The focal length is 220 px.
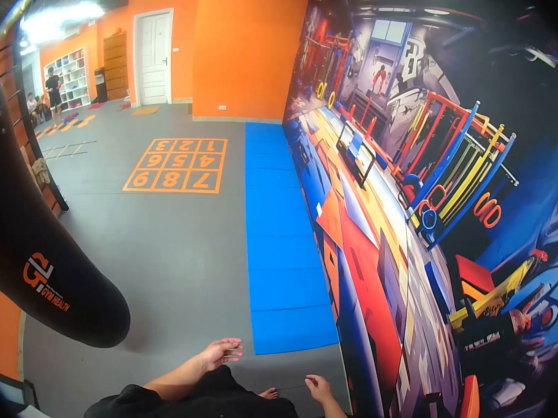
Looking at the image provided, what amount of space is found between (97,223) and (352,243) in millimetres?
2171

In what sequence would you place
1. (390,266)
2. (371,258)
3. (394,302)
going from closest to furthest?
1. (394,302)
2. (390,266)
3. (371,258)

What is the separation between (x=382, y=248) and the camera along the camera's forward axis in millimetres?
1015

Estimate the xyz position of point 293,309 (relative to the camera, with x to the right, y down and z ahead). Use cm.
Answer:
(10.5, 73.1, 143.9)

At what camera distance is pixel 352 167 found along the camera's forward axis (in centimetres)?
132.4

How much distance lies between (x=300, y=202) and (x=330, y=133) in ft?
2.662

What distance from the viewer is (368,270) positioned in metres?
1.109

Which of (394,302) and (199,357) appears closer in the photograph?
(199,357)

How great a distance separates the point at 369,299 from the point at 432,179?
2.409 feet

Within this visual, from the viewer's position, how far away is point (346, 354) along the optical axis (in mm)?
1226

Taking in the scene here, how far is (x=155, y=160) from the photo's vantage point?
7.782ft

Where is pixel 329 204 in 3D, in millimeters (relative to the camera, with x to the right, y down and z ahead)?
(404, -38, 1675)

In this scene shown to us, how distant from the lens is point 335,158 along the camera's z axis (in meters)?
1.572

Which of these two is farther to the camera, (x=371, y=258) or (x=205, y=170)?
(x=205, y=170)

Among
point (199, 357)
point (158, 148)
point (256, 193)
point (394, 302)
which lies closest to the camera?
point (199, 357)

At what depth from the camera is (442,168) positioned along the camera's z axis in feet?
2.091

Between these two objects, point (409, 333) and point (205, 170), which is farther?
point (205, 170)

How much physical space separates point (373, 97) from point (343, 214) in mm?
804

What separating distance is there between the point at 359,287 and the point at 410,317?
18.13 inches

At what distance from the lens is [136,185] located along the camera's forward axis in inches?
78.87

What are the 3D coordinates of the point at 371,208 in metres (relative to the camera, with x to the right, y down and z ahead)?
(0.519, -0.003, 1.123)

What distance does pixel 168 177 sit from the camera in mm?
2168

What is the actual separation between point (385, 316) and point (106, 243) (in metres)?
2.150
